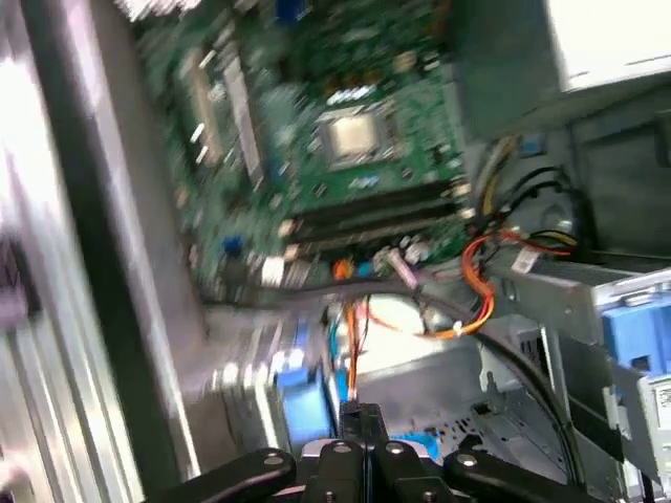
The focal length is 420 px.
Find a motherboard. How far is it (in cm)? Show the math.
Location: (308, 114)
Edges: (167, 144), (454, 119)
Span in the image = √((454 − 167)² + (144 − 119)²) = 288 px
Real span ≈ 24.5 cm
Depth = focal length × real span ÷ span in the image = 420 × 24.5 ÷ 288 = 35.7 cm
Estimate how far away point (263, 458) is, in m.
0.104
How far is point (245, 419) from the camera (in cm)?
37.3
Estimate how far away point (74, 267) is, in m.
0.359
